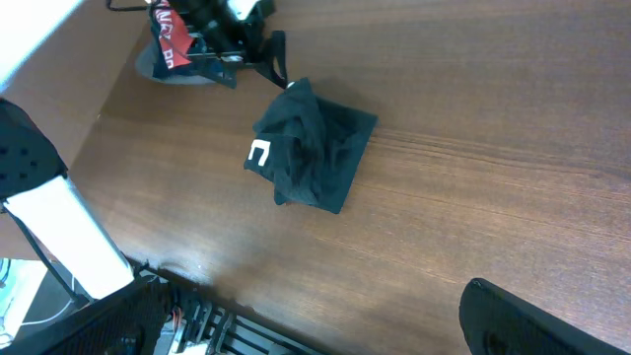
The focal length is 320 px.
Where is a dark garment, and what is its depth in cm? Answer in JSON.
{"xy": [316, 132], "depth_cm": 54.9}
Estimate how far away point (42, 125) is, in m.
0.82
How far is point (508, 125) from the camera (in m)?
0.47
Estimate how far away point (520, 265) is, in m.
0.40
